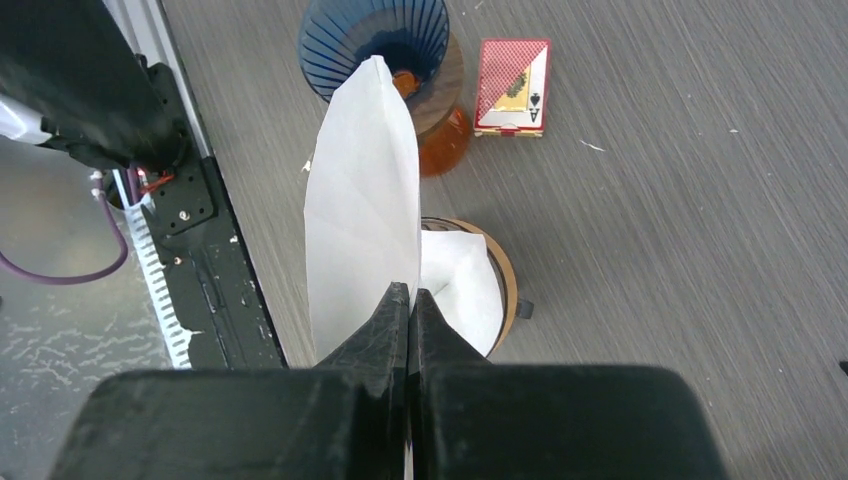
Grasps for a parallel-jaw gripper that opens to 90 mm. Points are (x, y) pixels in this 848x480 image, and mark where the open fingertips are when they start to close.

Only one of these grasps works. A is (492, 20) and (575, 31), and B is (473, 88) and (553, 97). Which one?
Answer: B

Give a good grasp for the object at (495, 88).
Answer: [[467, 91], [557, 93]]

